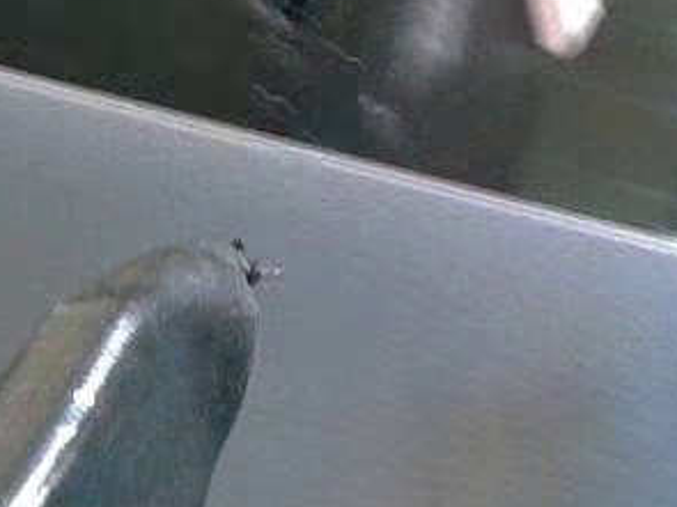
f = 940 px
Relative to the camera, is the spot at pixel (232, 267) farther off than the spot at pixel (40, 370)? Reply YES or NO.
=> YES
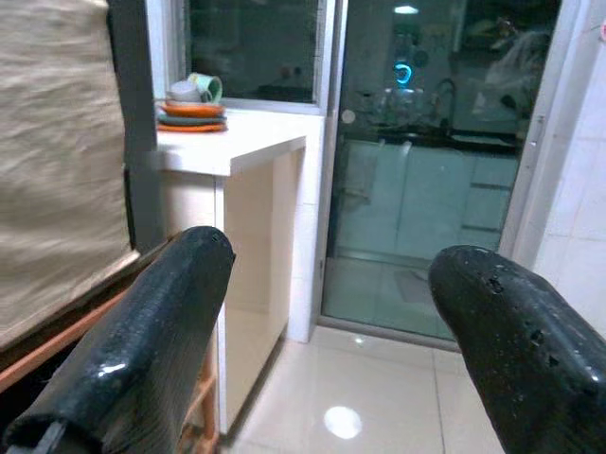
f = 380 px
Relative to the camera, is the spot at pixel (227, 255) farther off than the spot at pixel (130, 70)? Reply YES or NO.
=> NO
